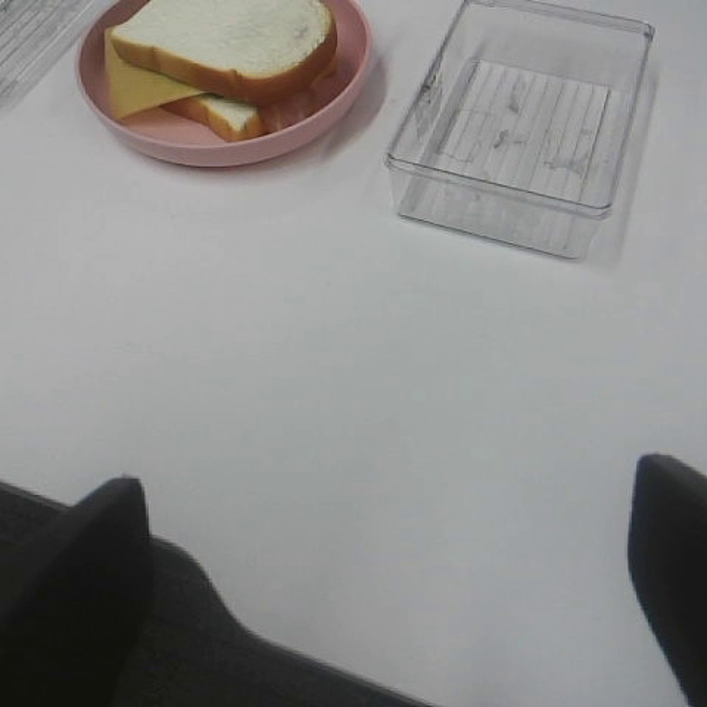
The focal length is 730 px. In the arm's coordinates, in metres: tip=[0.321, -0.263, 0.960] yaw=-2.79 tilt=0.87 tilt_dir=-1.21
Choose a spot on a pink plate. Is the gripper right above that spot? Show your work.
Pink plate: at (159, 133)
Spot straight below the gripper: (370, 651)
Gap right in the picture: about -0.144 m
Gap up in the picture: about 0.328 m
Picture right, in the arm's axes = (cos(yaw), sin(yaw)) = (cos(-2.79), sin(-2.79)) = (-0.939, -0.344)
Picture up, in the arm's axes = (-sin(yaw), cos(yaw)) = (0.344, -0.939)
Move = gap right * picture right + gap up * picture up = -0.144 * (-0.939, -0.344) + 0.328 * (0.344, -0.939) = (0.248, -0.258) m
Target = tip + move = (0.321, -0.263) + (0.248, -0.258) = (0.569, -0.521) m
Length of the move = sqrt(0.248^2 + (-0.258)^2) = 0.358 m
Lined up (within 0.02 m)? 0.358 >= 0.02, so no
